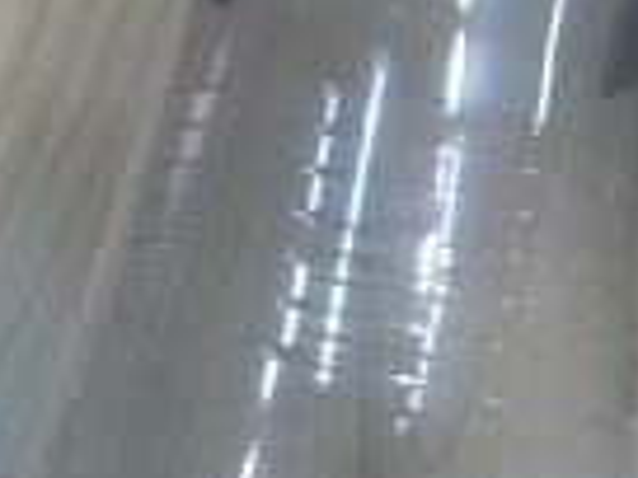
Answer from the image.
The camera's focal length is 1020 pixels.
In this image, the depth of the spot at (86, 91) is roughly 25.3 cm.
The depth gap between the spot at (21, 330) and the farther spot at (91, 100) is 4.6 cm.
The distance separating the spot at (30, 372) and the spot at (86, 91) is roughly 8.3 cm.
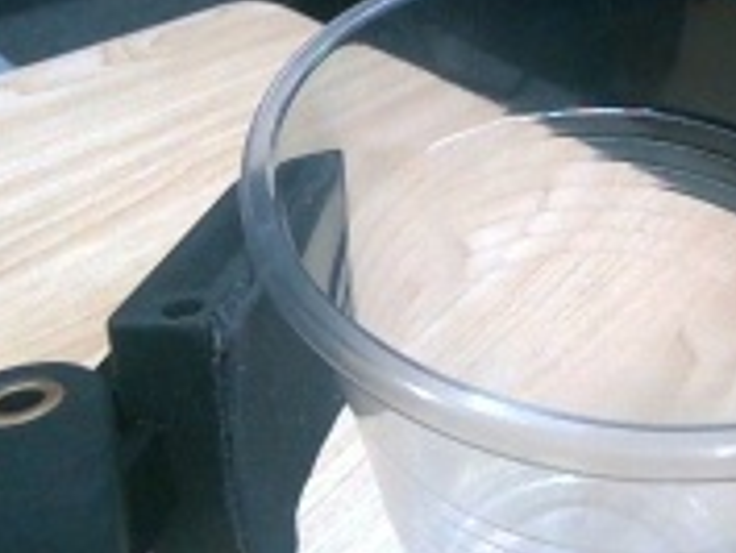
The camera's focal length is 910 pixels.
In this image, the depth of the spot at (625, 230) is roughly 12.9 cm.
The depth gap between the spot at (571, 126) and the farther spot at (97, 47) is 38.3 cm.
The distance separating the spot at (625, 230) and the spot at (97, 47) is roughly 43.3 cm.
